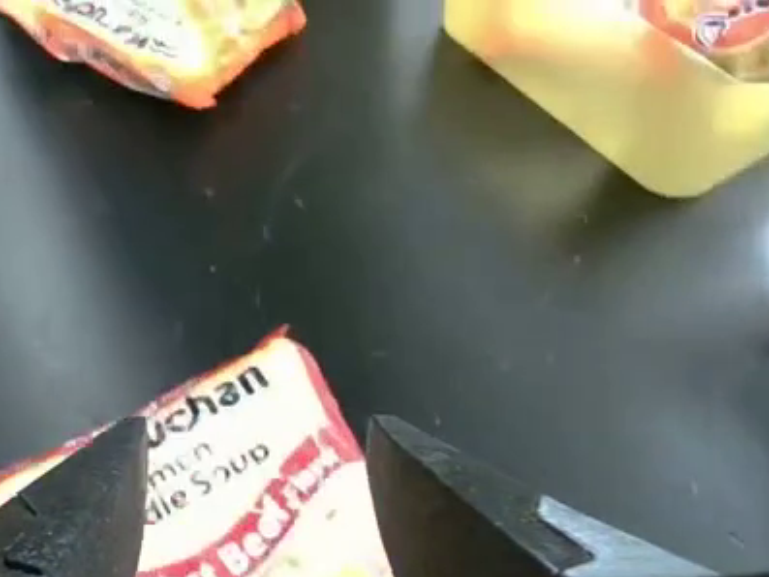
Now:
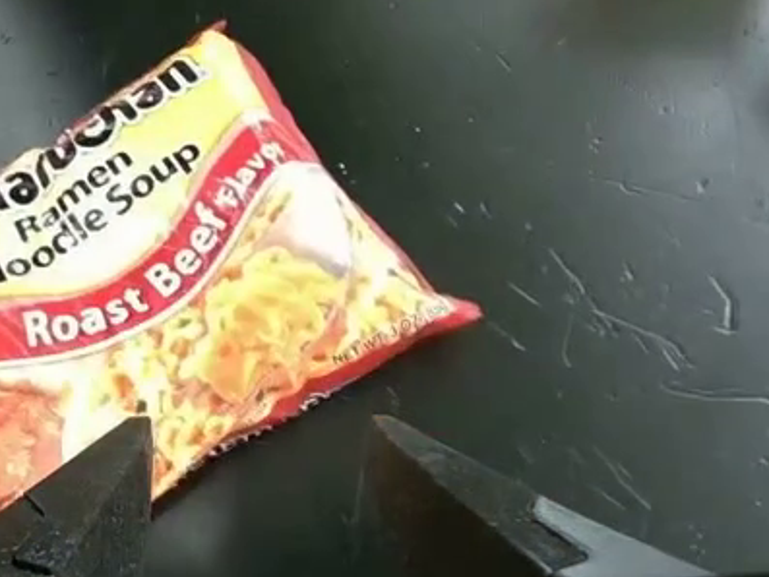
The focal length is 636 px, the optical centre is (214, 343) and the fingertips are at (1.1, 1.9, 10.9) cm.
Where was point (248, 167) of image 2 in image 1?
[309, 470]
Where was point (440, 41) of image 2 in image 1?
[454, 344]
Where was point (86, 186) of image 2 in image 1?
[173, 469]
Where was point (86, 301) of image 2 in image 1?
[168, 571]
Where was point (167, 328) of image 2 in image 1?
out of view
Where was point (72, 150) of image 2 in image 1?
[162, 434]
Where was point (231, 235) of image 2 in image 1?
[292, 526]
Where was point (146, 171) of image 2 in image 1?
[224, 462]
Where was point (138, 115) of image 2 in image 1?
[219, 411]
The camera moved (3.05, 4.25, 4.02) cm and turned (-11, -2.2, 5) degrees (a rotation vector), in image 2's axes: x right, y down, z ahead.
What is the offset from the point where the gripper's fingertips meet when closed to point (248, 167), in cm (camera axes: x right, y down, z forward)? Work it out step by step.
In image 1: (309, 470)
Lens distortion: small
With the camera's turn undone = (309, 470) rotated by (11, 2.2, -5) degrees = (338, 337)
Disparity in y = 337 - 167 = 170 px
Pixels from centre = 337 - 343 = -6 px
Depth = (focal length · move down - pixels from centre · move ahead) / disparity = (636 · 4.25 - (-6) · 4.02) / 170 = (2703 - (-24.12)) / 170 = 2727.12 / 170 = 16.0 cm
Right of the camera = (x - centre x) · depth / focal length = (248 - 214) · 16.0 / 636 = 0.9 cm
Down from the camera = (y - centre y) · depth / focal length = (167 - 343) · 16.0 / 636 = -4.4 cm
From the fingertips = (right, down, depth) - fingertips = (0.9, -4.4, 16.0) - (1.1, 1.9, 10.9) = (-0.2, -6.3, 5.1) cm
Between the fingers? no
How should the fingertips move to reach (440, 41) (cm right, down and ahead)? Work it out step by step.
In image 1: (454, 344)
Lens distortion: small
With the camera's turn undone = (454, 344) rotated by (11, 2.2, -5) degrees = (482, 197)
Disparity in y = 197 - 41 = 156 px
Pixels from centre = 197 - 343 = -146 px
Depth = (focal length · move down - pixels from centre · move ahead) / disparity = (636 · 4.25 - (-146) · 4.02) / 156 = (2703 - (-586.92)) / 156 = 3289.92 / 156 = 21.1 cm
Right of the camera = (x - centre x) · depth / focal length = (440 - 214) · 21.1 / 636 = 7.5 cm
Down from the camera = (y - centre y) · depth / focal length = (41 - 343) · 21.1 / 636 = -10.0 cm
From the fingertips = (right, down, depth) - fingertips = (7.5, -10.0, 21.1) - (1.1, 1.9, 10.9) = (6.4, -11.9, 10.2) cm
Between the fingers? no
